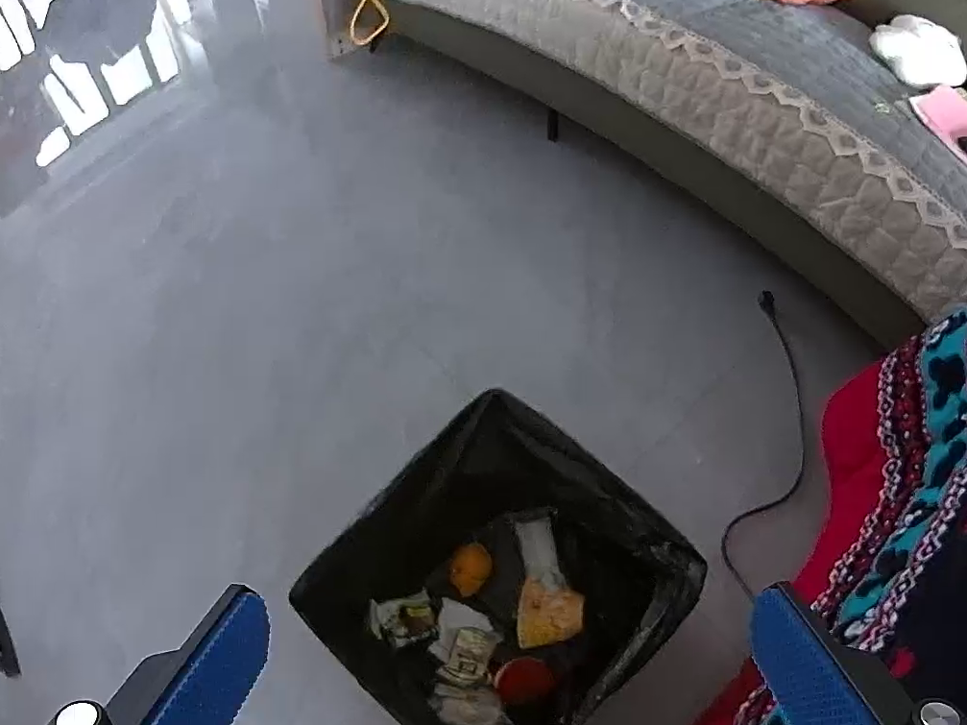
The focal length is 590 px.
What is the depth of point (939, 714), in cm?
6.2
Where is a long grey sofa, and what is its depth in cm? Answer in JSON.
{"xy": [703, 68], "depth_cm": 70.1}
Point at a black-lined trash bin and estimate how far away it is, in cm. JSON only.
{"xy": [664, 543], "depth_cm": 62.2}
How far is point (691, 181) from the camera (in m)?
0.91
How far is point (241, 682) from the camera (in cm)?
9.4
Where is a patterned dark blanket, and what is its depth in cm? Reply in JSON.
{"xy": [924, 596], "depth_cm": 36.0}
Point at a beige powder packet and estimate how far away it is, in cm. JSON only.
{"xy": [468, 657], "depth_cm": 72.6}
